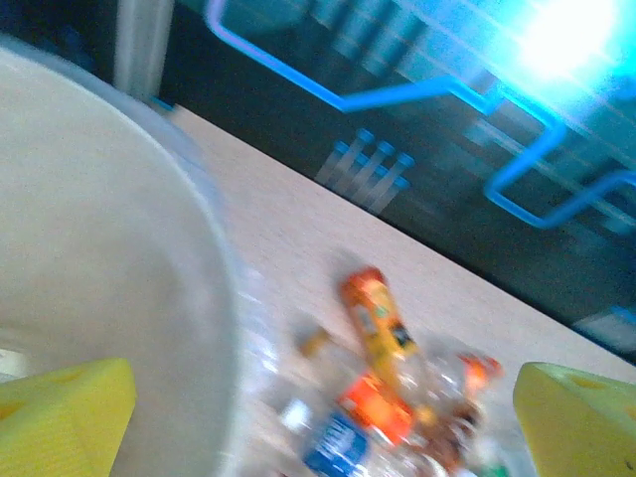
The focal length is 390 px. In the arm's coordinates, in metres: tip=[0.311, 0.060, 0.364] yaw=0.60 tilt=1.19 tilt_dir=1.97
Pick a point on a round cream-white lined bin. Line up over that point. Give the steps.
Round cream-white lined bin: at (115, 268)
Where the gripper would land: (252, 425)
Error right in the picture ≈ -0.066 m
Error up in the picture ≈ 0.083 m
Picture right, in the arm's axes = (cos(yaw), sin(yaw)) = (cos(0.60), sin(0.60)) = (0.825, 0.565)
Picture up, in the arm's axes = (-sin(yaw), cos(yaw)) = (-0.565, 0.825)
Move = error right × picture right + error up × picture up = -0.066 × (0.825, 0.565) + 0.083 × (-0.565, 0.825) = (-0.101, 0.031) m
New position = tip + move = (0.311, 0.060) + (-0.101, 0.031) = (0.210, 0.091) m
Length of the move = √((-0.101)² + 0.031²) = 0.106 m
Lined up to begin with (within 0.02 m)? 0.106 ≥ 0.02, so no
